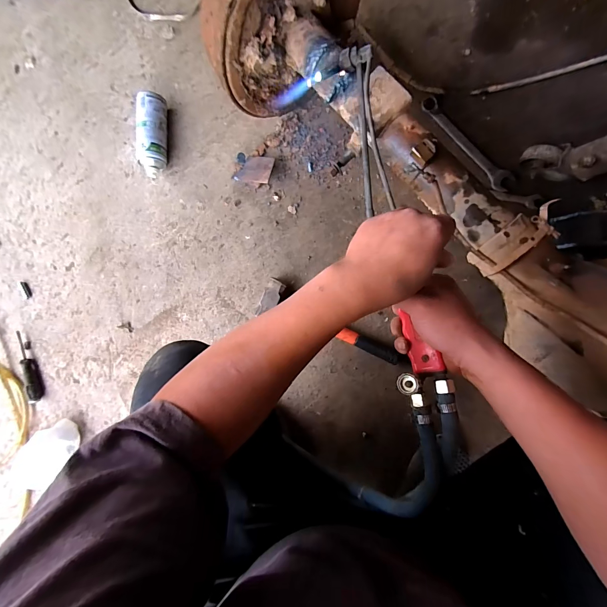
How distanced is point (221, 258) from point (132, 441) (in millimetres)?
549

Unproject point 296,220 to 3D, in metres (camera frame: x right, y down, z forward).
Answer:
(-0.016, -0.191, 0.710)

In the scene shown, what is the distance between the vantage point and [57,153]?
31.82 inches

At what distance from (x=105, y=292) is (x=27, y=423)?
0.42 meters

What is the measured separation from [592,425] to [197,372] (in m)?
0.33

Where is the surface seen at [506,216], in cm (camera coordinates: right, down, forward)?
(30.0, -12.8, 46.0)

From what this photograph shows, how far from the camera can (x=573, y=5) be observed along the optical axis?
1.972ft

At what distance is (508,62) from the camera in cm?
62.6

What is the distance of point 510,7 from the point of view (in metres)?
0.62

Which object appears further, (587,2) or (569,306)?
(587,2)

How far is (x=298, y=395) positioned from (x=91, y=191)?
28.77 inches

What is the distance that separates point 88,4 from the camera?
77.4 centimetres

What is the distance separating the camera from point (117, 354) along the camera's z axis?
788 mm

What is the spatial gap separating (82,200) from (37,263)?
0.696 ft

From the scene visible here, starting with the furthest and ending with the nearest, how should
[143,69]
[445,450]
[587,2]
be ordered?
[143,69], [587,2], [445,450]

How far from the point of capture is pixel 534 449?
0.930ft

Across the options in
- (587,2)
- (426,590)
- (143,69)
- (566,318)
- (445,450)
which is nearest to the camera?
(426,590)

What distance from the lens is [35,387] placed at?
0.81m

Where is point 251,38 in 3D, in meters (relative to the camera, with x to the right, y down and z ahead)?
(-0.083, -0.423, 0.495)

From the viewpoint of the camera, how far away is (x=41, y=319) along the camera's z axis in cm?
82.2

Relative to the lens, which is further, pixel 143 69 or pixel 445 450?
pixel 143 69

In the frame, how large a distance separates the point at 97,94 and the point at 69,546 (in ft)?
3.22

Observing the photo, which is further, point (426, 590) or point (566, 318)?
point (566, 318)
